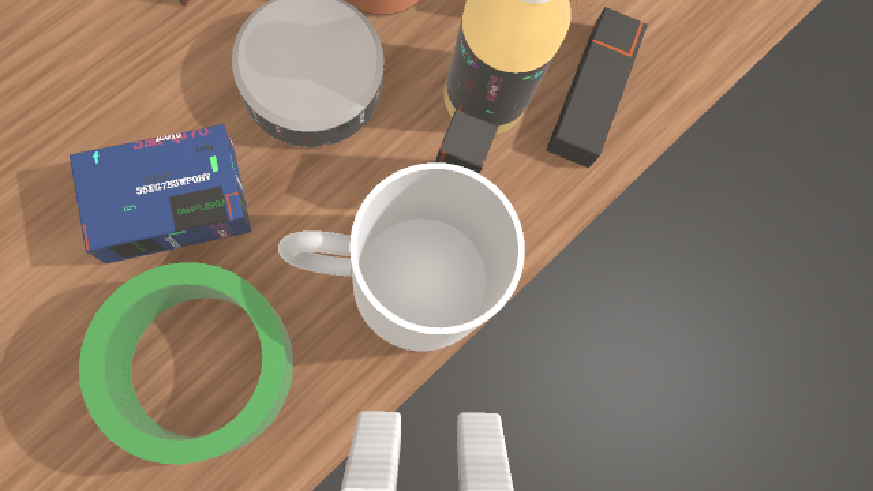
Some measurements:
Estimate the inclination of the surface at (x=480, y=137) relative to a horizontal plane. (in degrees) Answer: 0 degrees.
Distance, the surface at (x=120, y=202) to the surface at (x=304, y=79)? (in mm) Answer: 118 mm.
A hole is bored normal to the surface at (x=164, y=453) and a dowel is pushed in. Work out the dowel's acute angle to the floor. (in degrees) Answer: 90 degrees.
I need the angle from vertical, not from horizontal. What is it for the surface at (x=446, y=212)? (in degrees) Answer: 0 degrees.
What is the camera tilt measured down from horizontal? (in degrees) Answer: 77 degrees.
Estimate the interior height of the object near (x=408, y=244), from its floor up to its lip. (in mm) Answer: 92 mm.
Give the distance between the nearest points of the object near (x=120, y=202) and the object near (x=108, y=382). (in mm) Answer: 19 mm.
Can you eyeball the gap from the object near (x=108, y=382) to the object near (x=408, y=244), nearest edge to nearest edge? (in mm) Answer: 20 mm.
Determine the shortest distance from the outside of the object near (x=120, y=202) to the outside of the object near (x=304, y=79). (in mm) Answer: 18 mm.
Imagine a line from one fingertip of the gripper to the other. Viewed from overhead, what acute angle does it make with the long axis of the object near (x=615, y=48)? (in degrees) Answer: 69 degrees.
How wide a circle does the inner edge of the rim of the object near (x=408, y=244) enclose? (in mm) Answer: 74 mm.
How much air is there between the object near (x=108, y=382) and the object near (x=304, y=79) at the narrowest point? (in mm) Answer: 86 mm.
